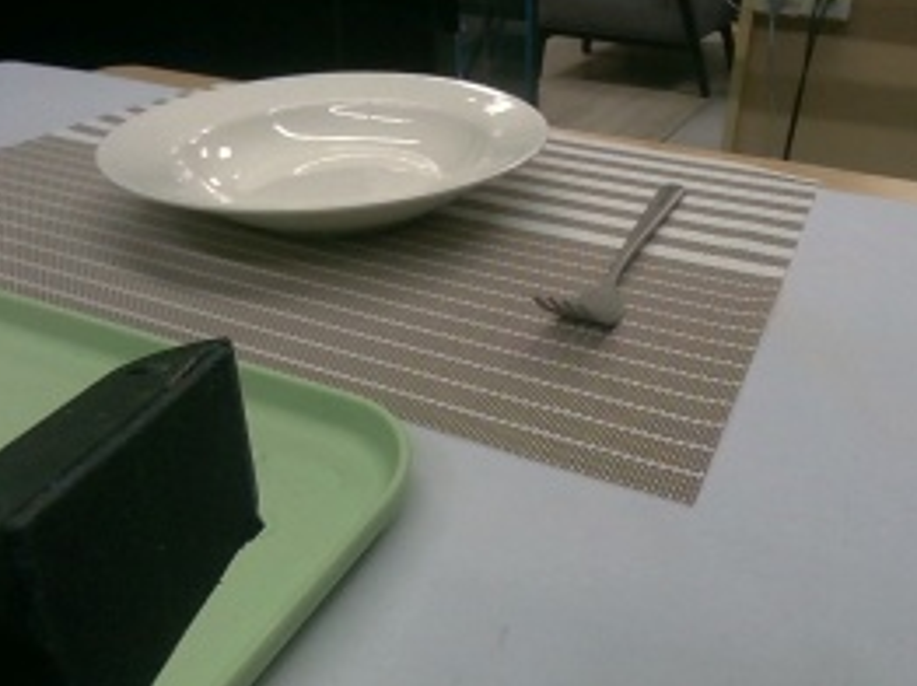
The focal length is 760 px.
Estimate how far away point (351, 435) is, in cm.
23.0
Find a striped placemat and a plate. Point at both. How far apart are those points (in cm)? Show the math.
Striped placemat: pixel (393, 313), depth ≈ 30.1 cm
Plate: pixel (330, 152), depth ≈ 42.9 cm
Difference in the image plane ≈ 12.1 cm
Depth difference = 42.9 - 30.1 = 12.8 cm
Straight-line distance = sqrt(difference in the image plane^2 + depth difference^2) = sqrt(12.1^2 + 12.8^2) = 17.6 cm
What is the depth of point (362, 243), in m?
0.35
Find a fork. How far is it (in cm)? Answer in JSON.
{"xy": [593, 306], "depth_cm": 29.5}
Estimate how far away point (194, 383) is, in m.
0.08
